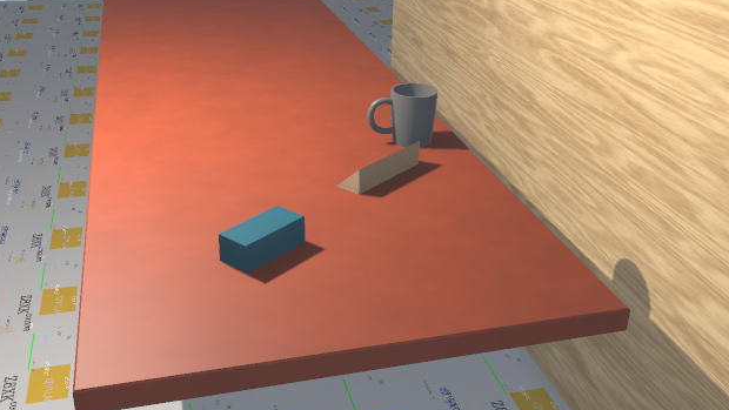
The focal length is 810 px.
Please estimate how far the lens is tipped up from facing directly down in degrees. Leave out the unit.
64
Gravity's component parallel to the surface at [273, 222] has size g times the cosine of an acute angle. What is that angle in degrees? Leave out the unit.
90
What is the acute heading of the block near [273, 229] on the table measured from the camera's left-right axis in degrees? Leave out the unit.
52
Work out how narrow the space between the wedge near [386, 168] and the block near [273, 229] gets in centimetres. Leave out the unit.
14.8
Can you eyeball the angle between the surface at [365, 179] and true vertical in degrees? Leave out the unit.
0
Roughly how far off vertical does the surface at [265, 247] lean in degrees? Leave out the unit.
0
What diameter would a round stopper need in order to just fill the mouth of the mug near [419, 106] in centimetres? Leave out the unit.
6.6
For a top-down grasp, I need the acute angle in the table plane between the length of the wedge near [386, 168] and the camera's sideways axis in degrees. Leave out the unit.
51
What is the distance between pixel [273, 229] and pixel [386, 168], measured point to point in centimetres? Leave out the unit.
26.1
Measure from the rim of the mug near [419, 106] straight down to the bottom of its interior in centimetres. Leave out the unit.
8.1
